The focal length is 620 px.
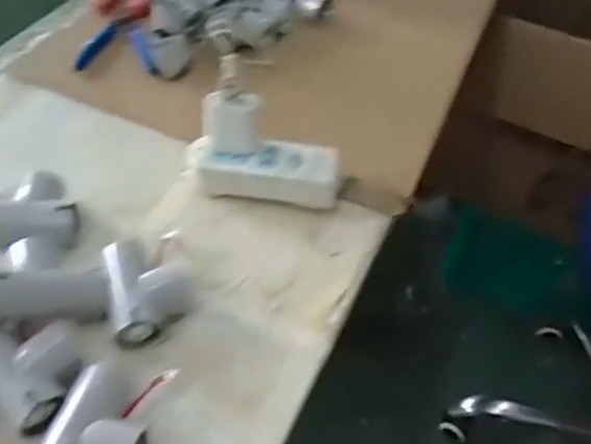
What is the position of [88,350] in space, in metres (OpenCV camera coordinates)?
(-0.138, 0.086, 0.416)

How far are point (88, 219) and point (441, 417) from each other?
0.899 meters

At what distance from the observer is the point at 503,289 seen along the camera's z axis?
4.591 ft

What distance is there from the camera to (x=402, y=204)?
55.3cm

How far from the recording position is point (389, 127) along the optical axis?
0.665 metres

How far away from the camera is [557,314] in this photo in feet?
4.418

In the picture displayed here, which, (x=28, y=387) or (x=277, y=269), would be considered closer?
(x=28, y=387)

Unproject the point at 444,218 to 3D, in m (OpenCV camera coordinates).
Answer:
(0.339, -0.008, 1.425)

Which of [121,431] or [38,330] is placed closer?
[121,431]

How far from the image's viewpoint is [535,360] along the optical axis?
1.364 meters

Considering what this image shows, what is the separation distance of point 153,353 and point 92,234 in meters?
0.125

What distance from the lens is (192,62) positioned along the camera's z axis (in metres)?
0.641

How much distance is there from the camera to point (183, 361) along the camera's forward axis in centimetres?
42.4

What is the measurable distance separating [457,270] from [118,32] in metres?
0.991

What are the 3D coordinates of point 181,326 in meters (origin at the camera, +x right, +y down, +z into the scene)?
(-0.081, 0.074, 0.444)

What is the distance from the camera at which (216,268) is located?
48.3cm

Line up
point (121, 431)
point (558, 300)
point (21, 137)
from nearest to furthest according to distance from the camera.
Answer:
point (121, 431) < point (21, 137) < point (558, 300)

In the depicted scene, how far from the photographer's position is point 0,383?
0.375 metres

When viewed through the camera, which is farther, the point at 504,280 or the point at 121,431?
the point at 504,280

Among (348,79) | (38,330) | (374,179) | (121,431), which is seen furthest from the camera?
(348,79)

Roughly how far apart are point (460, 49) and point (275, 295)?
1.284ft

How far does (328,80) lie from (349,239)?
0.275 m

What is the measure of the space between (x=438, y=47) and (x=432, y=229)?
77.0 centimetres
